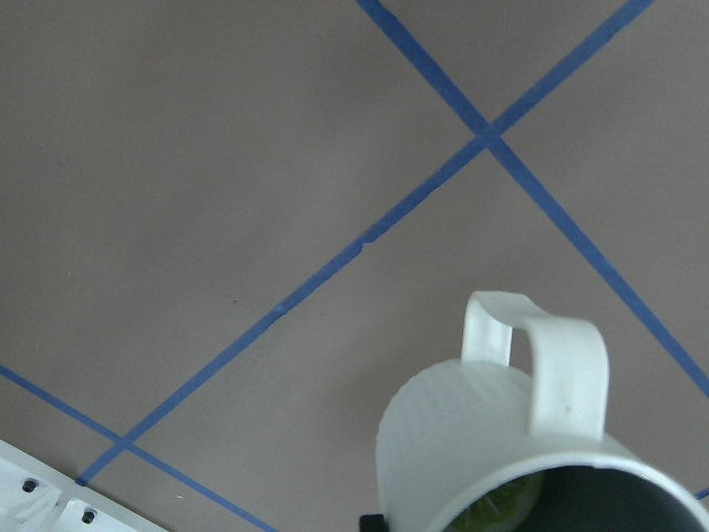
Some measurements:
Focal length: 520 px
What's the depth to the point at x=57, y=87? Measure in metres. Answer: 0.296 metres
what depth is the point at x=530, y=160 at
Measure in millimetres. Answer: 308 millimetres
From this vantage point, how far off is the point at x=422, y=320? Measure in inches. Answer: 14.6 inches
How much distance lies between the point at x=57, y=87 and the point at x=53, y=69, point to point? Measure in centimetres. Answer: 1.0 centimetres
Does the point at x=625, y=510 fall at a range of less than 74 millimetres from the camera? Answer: no
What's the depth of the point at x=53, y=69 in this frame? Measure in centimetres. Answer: 29.1 centimetres
